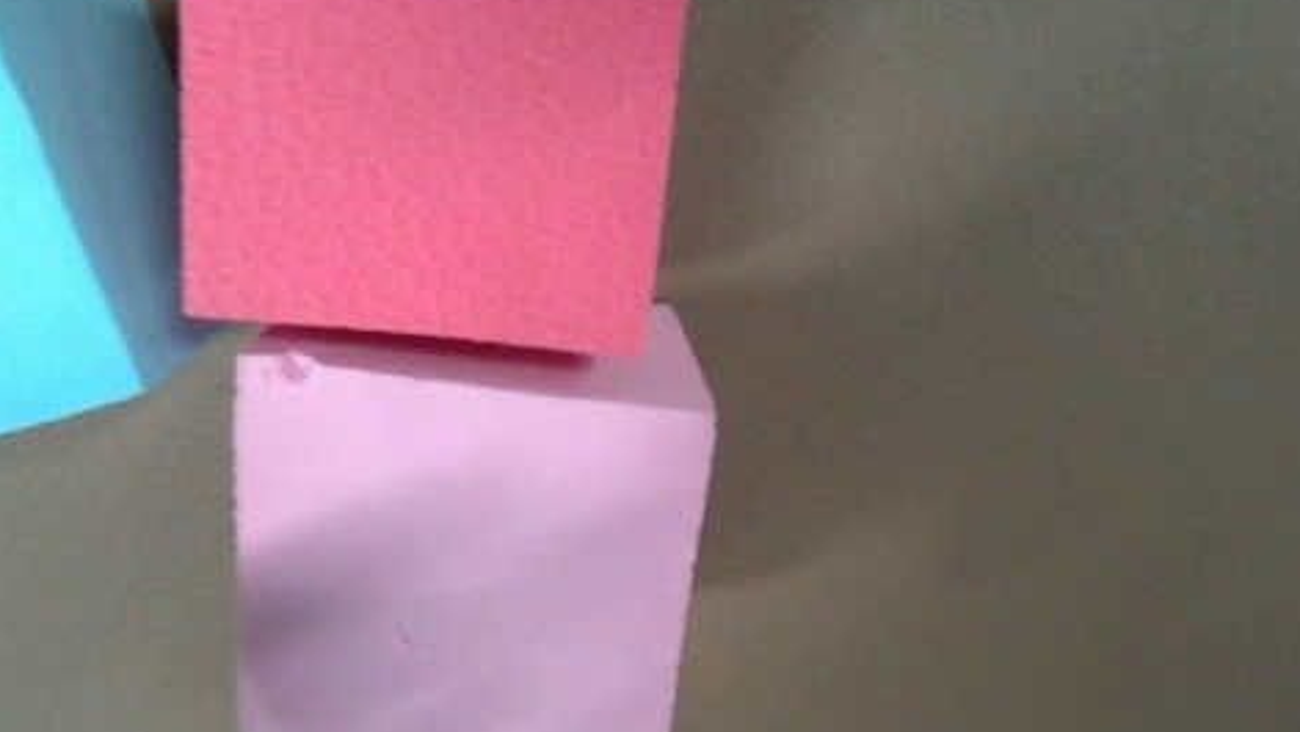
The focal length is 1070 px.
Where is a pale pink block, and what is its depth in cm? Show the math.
Pixel: (465, 526)
Edge pixels: (238, 548), (694, 548)
Span in the image = 694 - 238 = 456 px
Real span ≈ 6.3 cm
Depth = focal length × real span / span in the image = 1070 × 6.3 / 456 = 14.8 cm
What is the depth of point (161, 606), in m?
0.217
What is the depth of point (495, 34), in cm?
12.6
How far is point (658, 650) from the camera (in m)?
0.150
